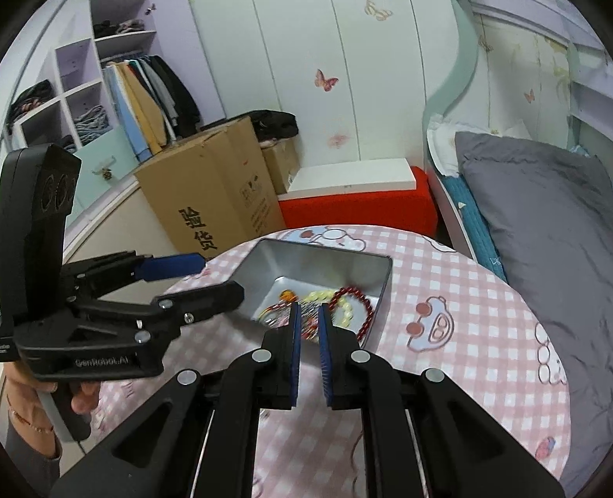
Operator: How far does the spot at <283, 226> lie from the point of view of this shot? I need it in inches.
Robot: 47.1
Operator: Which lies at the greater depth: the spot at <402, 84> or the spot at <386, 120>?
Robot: spot at <386, 120>
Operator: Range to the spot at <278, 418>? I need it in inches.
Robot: 6.8
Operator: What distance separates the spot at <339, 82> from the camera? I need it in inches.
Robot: 40.4
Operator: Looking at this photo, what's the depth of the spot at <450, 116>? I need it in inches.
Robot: 38.4
